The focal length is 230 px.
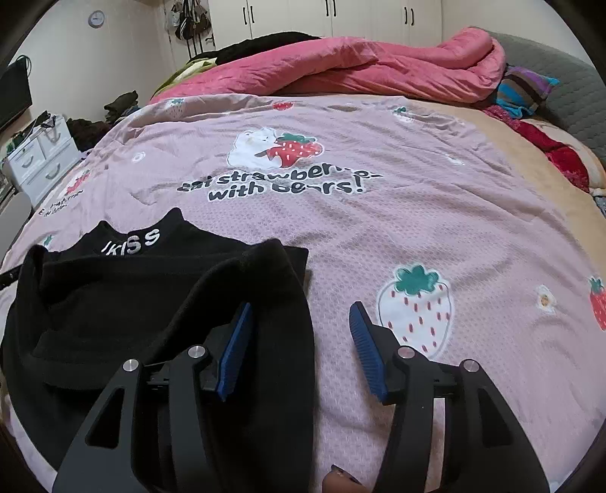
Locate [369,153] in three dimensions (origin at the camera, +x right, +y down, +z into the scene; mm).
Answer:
(91, -129, 286)

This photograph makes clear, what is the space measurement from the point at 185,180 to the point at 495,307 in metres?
0.382

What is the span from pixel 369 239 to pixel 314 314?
78 millimetres

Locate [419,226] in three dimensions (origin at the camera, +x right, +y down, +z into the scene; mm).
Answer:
(106, -20, 189)

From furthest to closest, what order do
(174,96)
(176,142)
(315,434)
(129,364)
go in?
(174,96)
(176,142)
(315,434)
(129,364)

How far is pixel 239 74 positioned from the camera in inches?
20.52

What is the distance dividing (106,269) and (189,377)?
18.1cm

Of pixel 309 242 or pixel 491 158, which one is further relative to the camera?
pixel 491 158

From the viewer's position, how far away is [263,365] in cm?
11.8

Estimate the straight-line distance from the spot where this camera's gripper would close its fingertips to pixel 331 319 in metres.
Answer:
0.028

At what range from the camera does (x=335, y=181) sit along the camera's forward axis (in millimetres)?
246

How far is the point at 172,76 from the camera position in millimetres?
784

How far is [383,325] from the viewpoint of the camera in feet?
0.463

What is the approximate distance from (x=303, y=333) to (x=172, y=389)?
0.084 meters

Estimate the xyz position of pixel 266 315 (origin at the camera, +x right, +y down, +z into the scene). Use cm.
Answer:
(-2.0, 3.9, 13.2)

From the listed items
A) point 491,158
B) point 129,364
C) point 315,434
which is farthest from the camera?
point 491,158

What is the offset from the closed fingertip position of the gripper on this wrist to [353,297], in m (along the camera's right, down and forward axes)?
(0.035, -0.003, 0.027)

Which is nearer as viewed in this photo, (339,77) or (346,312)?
(346,312)

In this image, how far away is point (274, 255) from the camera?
0.430 ft

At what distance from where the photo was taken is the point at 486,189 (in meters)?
0.210

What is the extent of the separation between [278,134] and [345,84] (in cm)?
46.7

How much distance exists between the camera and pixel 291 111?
44.1 cm

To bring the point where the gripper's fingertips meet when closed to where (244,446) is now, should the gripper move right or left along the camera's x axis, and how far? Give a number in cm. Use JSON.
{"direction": "left", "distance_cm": 3.1}

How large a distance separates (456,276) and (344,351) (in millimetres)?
107

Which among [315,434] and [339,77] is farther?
[339,77]

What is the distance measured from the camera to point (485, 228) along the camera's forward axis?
0.582ft

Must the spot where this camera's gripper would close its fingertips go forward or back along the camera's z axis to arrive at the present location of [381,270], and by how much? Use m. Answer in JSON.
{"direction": "forward", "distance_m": 0.040}
